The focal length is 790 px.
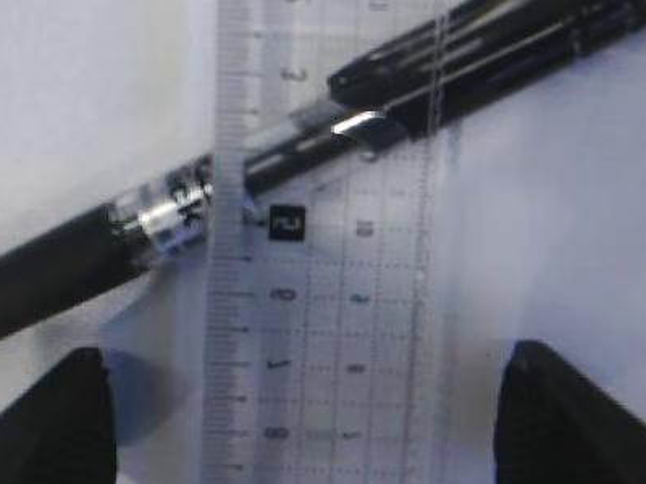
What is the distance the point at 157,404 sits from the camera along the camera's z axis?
0.125m

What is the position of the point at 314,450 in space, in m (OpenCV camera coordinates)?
(-0.001, 0.030, 0.116)

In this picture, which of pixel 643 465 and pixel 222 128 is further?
pixel 222 128

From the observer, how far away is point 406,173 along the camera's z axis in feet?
0.378

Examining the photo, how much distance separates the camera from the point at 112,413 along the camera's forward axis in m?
0.119

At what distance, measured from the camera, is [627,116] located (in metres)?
0.119

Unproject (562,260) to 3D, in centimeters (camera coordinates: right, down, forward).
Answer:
(3.7, 0.3, 12.3)

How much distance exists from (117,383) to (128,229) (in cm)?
2.7

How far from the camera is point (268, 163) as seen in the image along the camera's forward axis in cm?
11.0

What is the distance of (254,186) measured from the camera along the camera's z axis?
11.0cm

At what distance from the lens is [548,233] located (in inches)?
4.82

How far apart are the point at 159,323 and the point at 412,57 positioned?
5.5 cm

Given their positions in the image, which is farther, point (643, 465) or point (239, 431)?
point (239, 431)

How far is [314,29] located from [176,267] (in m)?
0.041

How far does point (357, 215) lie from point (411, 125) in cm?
1.5

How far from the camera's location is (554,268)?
12.4cm

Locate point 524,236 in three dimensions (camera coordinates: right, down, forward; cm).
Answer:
(3.1, -0.1, 12.2)

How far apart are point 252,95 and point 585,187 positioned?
0.052m

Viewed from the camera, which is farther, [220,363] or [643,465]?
[220,363]

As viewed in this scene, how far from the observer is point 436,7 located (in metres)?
0.114
